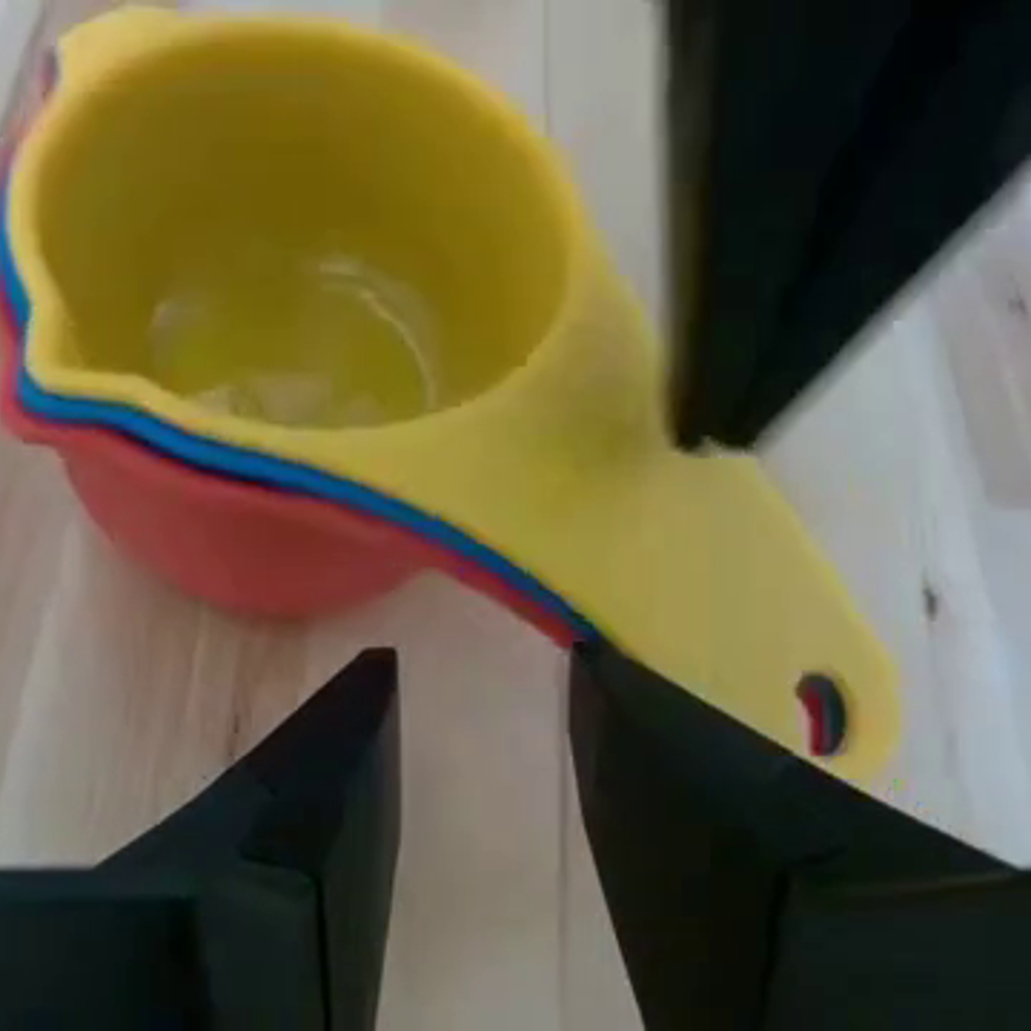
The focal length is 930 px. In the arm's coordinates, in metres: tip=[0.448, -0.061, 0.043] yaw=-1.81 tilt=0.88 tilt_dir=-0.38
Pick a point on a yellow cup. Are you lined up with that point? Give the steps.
Yellow cup: pixel (305, 287)
Spot straight below the gripper: (412, 786)
Offset right in the image ≈ -0.024 m
Offset up in the image ≈ 0.073 m
Image right, in the arm's axes = (cos(yaw), sin(yaw)) = (cos(-1.81), sin(-1.81)) = (-0.237, -0.972)
Image up, in the arm's axes = (-sin(yaw), cos(yaw)) = (0.972, -0.237)
Move = offset right × image right + offset up × image up = -0.024 × (-0.237, -0.972) + 0.073 × (0.972, -0.237) = (0.077, 0.006) m
Target = tip + move = (0.448, -0.061) + (0.077, 0.006) = (0.525, -0.055) m
Distance to move = √(0.077² + 0.006²) = 0.077 m
Lined up (within 0.02 m)? 0.077 ≥ 0.02, so no
